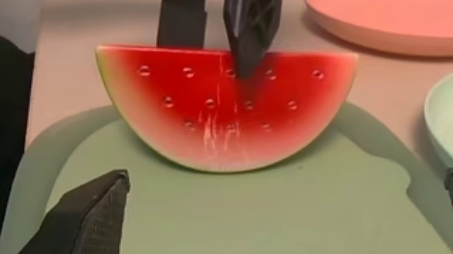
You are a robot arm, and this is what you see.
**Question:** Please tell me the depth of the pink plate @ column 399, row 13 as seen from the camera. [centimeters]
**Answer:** It's about 46.6 centimeters away.

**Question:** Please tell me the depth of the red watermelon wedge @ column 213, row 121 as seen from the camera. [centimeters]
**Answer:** It's about 27.1 centimeters away.

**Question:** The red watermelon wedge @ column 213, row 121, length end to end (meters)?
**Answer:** Probably 0.106 meters.

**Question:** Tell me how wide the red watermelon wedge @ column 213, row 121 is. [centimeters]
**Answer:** My estimate is 5.7 centimeters.

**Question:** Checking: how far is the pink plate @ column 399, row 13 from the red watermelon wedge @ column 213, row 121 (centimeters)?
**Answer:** About 26.3 centimeters.

